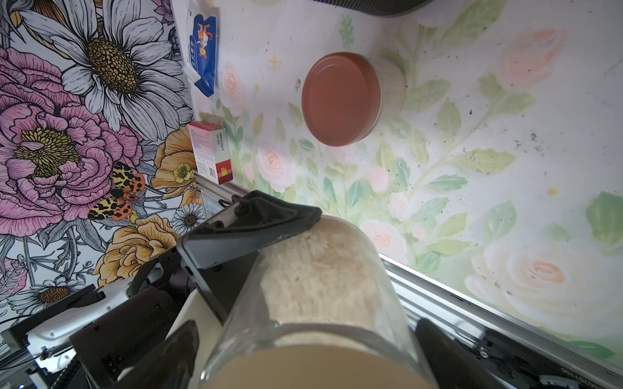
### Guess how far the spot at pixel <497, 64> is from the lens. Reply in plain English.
From the look of it, the spot at pixel <497, 64> is 22.2 cm from the camera.

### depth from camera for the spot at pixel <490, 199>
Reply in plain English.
The image puts the spot at pixel <490, 199> at a depth of 26.8 cm.

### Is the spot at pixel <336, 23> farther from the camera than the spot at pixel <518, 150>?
Yes.

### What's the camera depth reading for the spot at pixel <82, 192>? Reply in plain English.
The scene depth at the spot at pixel <82, 192> is 50.8 cm.

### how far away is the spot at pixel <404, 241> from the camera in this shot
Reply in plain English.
Looking through the camera, the spot at pixel <404, 241> is about 36.0 cm away.

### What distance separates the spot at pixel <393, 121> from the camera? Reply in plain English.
The spot at pixel <393, 121> has a depth from the camera of 30.1 cm.

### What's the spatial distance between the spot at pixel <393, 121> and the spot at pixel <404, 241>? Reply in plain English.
As the crow flies, the spot at pixel <393, 121> to the spot at pixel <404, 241> is 17.9 cm.

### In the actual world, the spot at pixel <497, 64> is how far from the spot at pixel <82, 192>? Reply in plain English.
The 3D distance between the spot at pixel <497, 64> and the spot at pixel <82, 192> comes to 78.0 cm.

